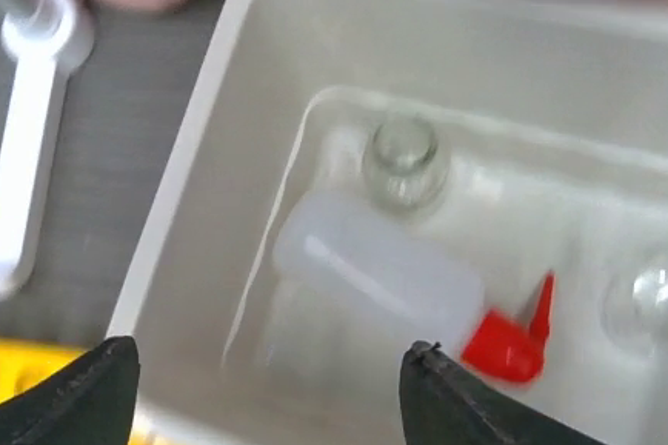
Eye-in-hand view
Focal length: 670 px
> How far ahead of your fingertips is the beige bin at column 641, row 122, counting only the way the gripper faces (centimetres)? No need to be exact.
16 centimetres
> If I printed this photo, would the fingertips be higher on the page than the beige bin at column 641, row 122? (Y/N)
N
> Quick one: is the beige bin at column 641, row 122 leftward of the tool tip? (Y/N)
N
